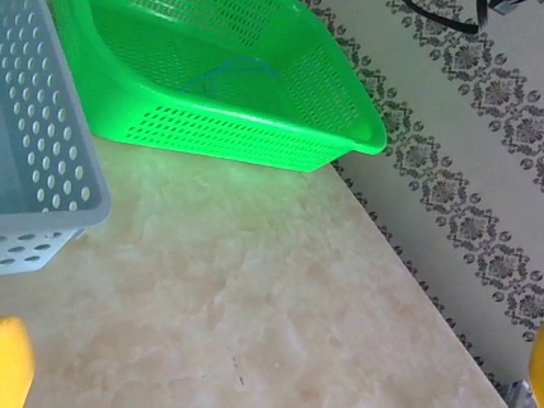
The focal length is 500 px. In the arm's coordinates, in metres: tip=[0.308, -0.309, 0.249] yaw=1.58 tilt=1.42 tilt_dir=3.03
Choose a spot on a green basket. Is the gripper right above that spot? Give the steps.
Green basket: pixel (259, 134)
Spot straight below the gripper: below the picture
Gap right in the picture: about 0.098 m
Gap up in the picture: about 0.332 m
Picture right, in the arm's axes = (cos(yaw), sin(yaw)) = (cos(1.58), sin(1.58)) = (-0.009, 1.000)
Picture up, in the arm's axes = (-sin(yaw), cos(yaw)) = (-1.000, -0.009)
Move = gap right * picture right + gap up * picture up = 0.098 * (-0.009, 1.000) + 0.332 * (-1.000, -0.009) = (-0.333, 0.095) m
New position = tip + move = (0.308, -0.309) + (-0.333, 0.095) = (-0.025, -0.214) m
Distance to move = sqrt((-0.333)^2 + 0.095^2) = 0.346 m
Lined up (within 0.02 m)? 0.346 >= 0.02, so no
